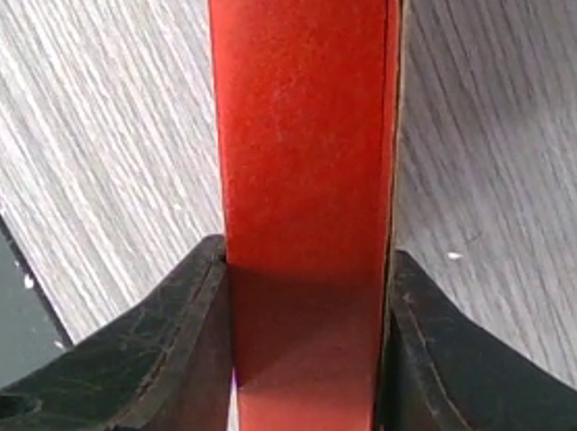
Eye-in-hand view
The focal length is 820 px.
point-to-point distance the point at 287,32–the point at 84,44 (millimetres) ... 125
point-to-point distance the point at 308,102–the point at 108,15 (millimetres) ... 118
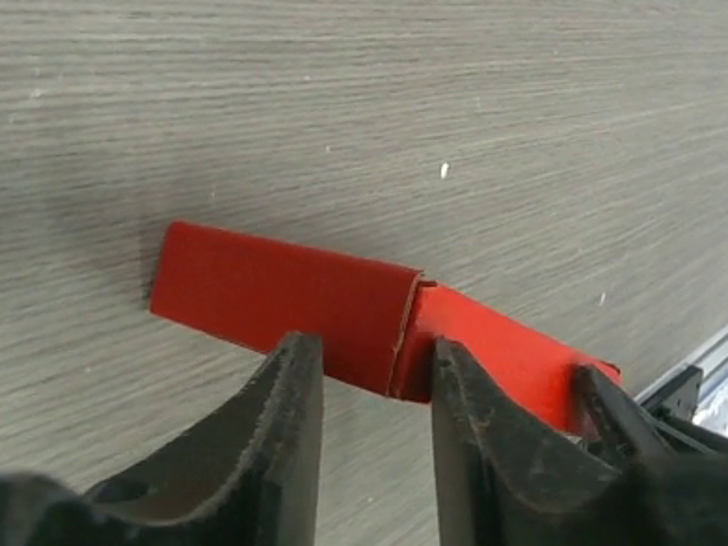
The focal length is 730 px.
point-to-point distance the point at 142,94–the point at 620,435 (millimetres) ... 150
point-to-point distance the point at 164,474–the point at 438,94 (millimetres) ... 203
